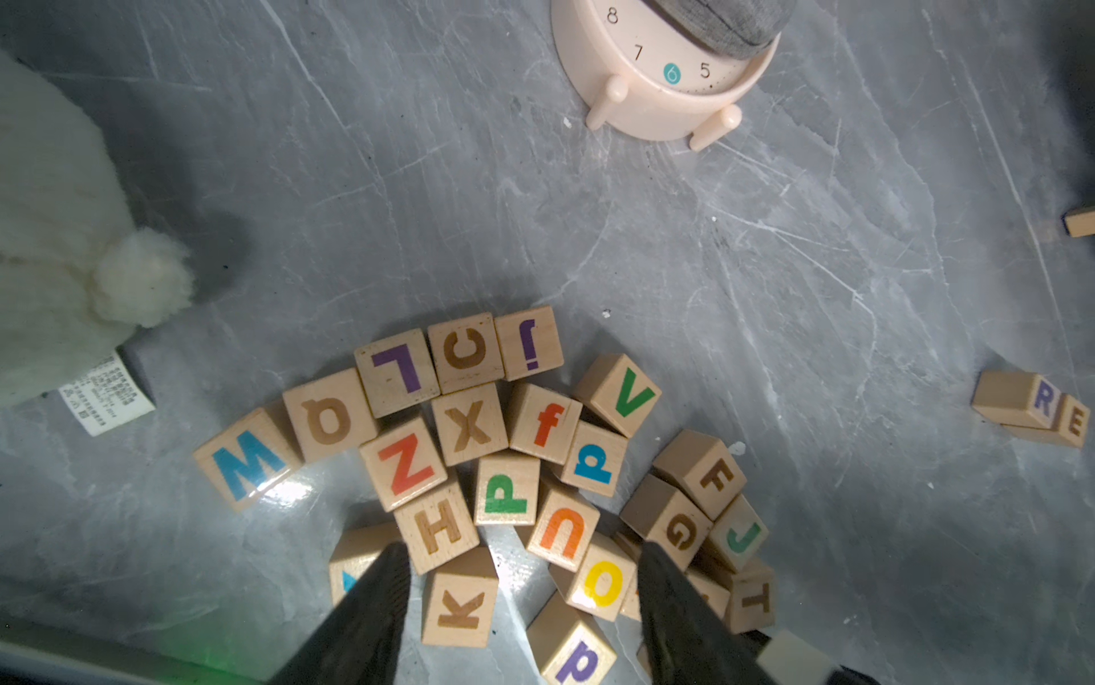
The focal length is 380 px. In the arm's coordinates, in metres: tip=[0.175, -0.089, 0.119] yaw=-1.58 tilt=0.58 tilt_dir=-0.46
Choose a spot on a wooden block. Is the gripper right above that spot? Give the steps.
Wooden block: at (393, 360)
Where the gripper would land: (481, 474)
Offset right in the picture ≈ -0.037 m
Offset up in the picture ≈ 0.048 m
Picture right, in the arm's axes = (cos(yaw), sin(yaw)) = (cos(-1.58), sin(-1.58)) = (-0.009, -1.000)
Picture up, in the arm's axes = (-sin(yaw), cos(yaw)) = (1.000, -0.009)
Move = offset right × picture right + offset up × picture up = -0.037 × (-0.009, -1.000) + 0.048 × (1.000, -0.009) = (0.048, 0.037) m
Goal = tip + move = (0.175, -0.089) + (0.048, 0.037) = (0.223, -0.052) m
Distance to move = √(0.048² + 0.037²) = 0.061 m
Lined up (within 0.02 m)? 0.061 ≥ 0.02, so no
